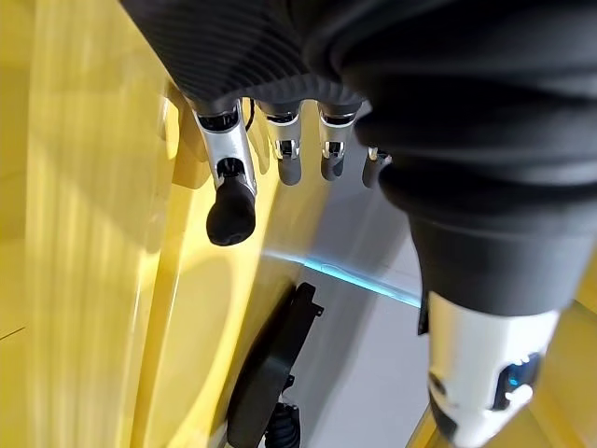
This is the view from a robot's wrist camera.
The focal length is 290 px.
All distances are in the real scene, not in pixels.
The distance separating the spot at pixel <52, 368> and the spot at pixel <182, 86> is roughly 0.157 m.
The range from the camera to the spot at pixel <182, 86> is 0.088 m.
The spot at pixel <36, 100> and the spot at pixel <351, 249> are 0.603 m apart.
